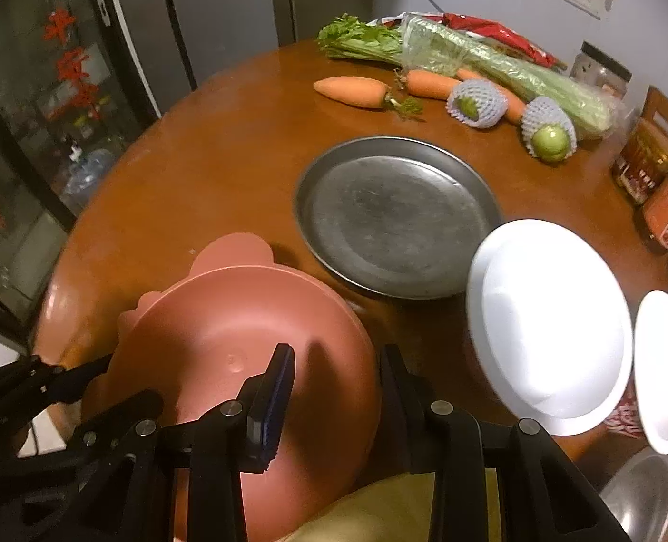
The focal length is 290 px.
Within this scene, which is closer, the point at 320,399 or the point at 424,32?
the point at 320,399

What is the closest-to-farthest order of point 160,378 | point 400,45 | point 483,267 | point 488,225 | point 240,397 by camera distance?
point 240,397
point 483,267
point 160,378
point 488,225
point 400,45

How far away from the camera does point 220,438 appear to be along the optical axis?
0.065m

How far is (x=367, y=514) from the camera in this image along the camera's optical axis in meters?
0.074

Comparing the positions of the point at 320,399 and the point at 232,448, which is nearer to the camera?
the point at 232,448

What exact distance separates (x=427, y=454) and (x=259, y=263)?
0.384ft

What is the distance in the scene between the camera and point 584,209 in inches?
8.03

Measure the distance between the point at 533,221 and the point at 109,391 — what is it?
24.4 centimetres

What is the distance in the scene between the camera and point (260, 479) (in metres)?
0.115

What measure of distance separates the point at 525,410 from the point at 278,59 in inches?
19.72

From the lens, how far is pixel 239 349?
5.84 inches

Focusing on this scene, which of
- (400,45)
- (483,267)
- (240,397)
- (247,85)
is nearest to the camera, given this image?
(240,397)

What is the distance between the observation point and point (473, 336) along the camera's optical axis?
4.02 inches

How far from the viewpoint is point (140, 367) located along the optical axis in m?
0.133

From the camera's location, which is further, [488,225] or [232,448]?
[488,225]

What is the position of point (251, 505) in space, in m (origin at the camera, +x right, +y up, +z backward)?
(-0.041, -0.114, -0.105)

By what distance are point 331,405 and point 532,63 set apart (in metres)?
0.425

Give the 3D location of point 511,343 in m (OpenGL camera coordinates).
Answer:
(0.073, -0.029, -0.102)

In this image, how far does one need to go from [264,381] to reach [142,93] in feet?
5.589

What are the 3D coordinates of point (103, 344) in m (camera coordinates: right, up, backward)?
(-0.164, -0.051, -0.156)

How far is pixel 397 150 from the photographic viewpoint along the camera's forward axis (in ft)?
0.704

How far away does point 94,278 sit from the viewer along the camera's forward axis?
18.3 cm

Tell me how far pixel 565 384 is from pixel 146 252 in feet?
0.894
